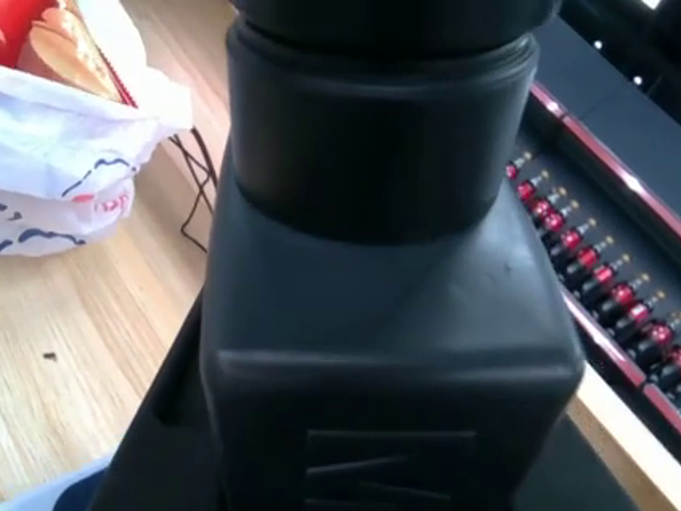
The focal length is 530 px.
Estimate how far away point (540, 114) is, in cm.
175.1
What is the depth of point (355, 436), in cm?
5.5
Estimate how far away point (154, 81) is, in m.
0.296
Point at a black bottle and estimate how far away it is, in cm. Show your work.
Pixel: (635, 318)
Endpoints: (615, 339), (658, 292)
Span in pixels = √((658 - 615)² + (339 - 292)²) = 64 px
True span ≈ 19.1 cm
Depth = focal length × true span / span in pixels = 530 × 19.1 / 64 = 158.2 cm
